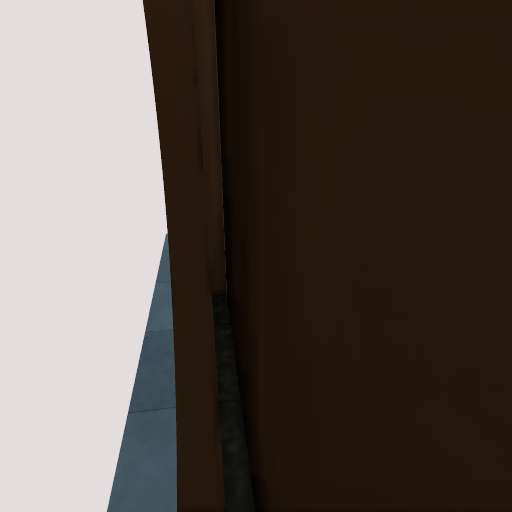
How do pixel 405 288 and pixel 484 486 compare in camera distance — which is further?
pixel 405 288

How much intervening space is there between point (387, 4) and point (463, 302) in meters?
0.121

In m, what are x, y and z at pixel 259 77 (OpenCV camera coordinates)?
(0.004, -0.228, 0.449)

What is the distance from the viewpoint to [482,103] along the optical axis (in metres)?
0.097

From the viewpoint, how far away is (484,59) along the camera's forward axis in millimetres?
96

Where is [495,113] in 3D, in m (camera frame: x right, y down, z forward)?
(0.064, -0.038, 0.093)

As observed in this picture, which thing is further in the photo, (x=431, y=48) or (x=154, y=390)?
(x=154, y=390)

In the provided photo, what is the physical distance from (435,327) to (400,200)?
5.1cm

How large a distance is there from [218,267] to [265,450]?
4.176 ft

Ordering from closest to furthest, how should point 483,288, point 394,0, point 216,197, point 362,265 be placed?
point 483,288 < point 394,0 < point 362,265 < point 216,197

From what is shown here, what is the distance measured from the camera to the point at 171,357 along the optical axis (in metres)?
1.488

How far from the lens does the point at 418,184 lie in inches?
5.08

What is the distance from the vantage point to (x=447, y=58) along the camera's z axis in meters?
0.110

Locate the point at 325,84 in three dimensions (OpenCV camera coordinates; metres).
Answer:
(0.043, -0.106, 0.217)

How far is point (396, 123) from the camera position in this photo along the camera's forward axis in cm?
14.1

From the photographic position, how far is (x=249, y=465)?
41.66 inches

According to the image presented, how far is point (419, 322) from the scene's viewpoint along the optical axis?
0.440 ft

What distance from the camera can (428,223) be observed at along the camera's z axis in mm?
125

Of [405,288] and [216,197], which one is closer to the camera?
[405,288]

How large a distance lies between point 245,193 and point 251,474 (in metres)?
0.812

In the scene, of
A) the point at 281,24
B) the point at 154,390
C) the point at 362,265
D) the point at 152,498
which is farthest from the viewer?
the point at 154,390

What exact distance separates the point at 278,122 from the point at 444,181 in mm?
268

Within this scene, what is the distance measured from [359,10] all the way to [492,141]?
11.2 cm
